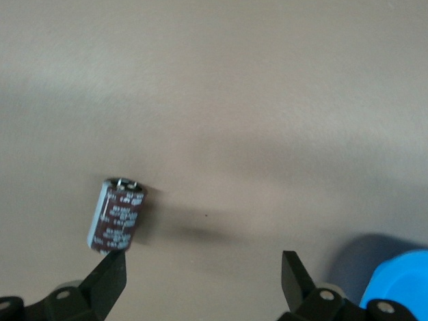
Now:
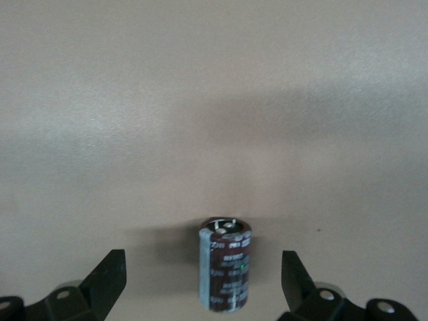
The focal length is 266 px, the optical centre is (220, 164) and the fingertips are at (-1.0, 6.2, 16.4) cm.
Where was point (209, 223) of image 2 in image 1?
[115, 179]
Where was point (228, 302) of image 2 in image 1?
[107, 245]
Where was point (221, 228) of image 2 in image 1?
[121, 185]
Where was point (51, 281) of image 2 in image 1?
out of view
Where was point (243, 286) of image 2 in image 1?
[124, 236]
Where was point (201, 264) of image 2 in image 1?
[96, 209]
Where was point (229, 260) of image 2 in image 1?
[117, 210]
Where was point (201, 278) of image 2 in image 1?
[93, 220]
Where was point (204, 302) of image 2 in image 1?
[89, 241]
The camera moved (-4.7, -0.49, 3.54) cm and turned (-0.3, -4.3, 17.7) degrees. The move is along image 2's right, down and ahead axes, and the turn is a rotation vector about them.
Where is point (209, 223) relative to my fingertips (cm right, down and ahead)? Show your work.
Match in image 1: (115, 179)
Lens distortion: small
With the camera's turn undone = (115, 179) rotated by (0.3, 4.3, -17.7) degrees = (146, 205)
Parallax in x = 146 - 209 = -63 px
Pixels from centre = 146 - 220 = -74 px
Depth = (focal length · move right - pixels from centre · move ahead) / parallax = (266 · (-4.7) - (-74) · 3.54) / (-63) = (-1250.2 - (-261.96)) / (-63) = -988.24 / (-63) = 15.7 cm
Right of the camera = (x - centre x) · depth / focal length = (209 - 220) · 15.7 / 266 = -0.6 cm
Down from the camera = (y - centre y) · depth / focal length = (223 - 164) · 15.7 / 266 = 3.5 cm
From the fingertips = (right, down, depth) - fingertips = (-0.6, 3.5, 15.7) - (-1.0, 6.2, 16.4) = (0.4, -2.7, -0.7) cm
Between the fingers? no
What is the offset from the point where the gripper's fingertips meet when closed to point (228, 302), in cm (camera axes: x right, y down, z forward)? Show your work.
Match in image 1: (107, 245)
Lens distortion: small
With the camera's turn undone = (107, 245) rotated by (0.3, 4.3, -17.7) degrees = (158, 268)
Parallax in x = 158 - 228 = -70 px
Pixels from centre = 158 - 220 = -62 px
Depth = (focal length · move right - pixels from centre · move ahead) / parallax = (266 · (-4.7) - (-62) · 3.54) / (-70) = (-1250.2 - (-219.48)) / (-70) = -1030.72 / (-70) = 14.7 cm
Right of the camera = (x - centre x) · depth / focal length = (228 - 220) · 14.7 / 266 = 0.4 cm
Down from the camera = (y - centre y) · depth / focal length = (302 - 164) · 14.7 / 266 = 7.6 cm
From the fingertips = (right, down, depth) - fingertips = (0.4, 7.6, 14.7) - (-1.0, 6.2, 16.4) = (1.4, 1.4, -1.7) cm
Between the fingers? maybe
